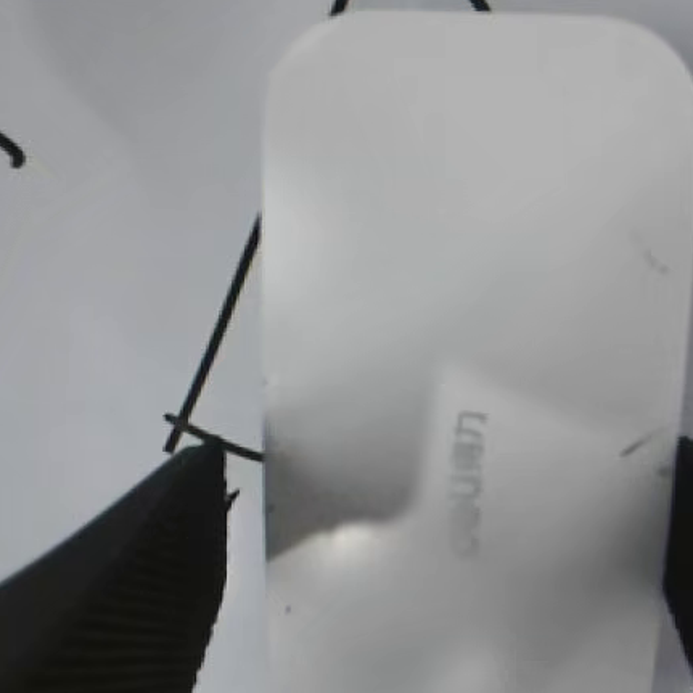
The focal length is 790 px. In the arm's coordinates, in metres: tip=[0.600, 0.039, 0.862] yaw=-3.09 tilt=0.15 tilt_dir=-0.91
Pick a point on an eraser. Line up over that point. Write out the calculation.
Eraser: at (478, 295)
Spot straight below the gripper: (441, 494)
Gap right in the picture ≈ 0.005 m
Gap up in the picture ≈ 0.033 m
Picture right, in the arm's axes = (cos(yaw), sin(yaw)) = (cos(-3.09), sin(-3.09)) = (-0.999, -0.052)
Picture up, in the arm's axes = (-sin(yaw), cos(yaw)) = (0.052, -0.999)
Move = gap right * picture right + gap up * picture up = 0.005 * (-0.999, -0.052) + 0.033 * (0.052, -0.999) = (-0.003, -0.033) m
Goal = tip + move = (0.600, 0.039) + (-0.003, -0.033) = (0.597, 0.006) m
Length of the move = sqrt((-0.003)^2 + (-0.033)^2) = 0.033 m
Lined up before moving (within 0.02 m)? 0.033 >= 0.02, so no
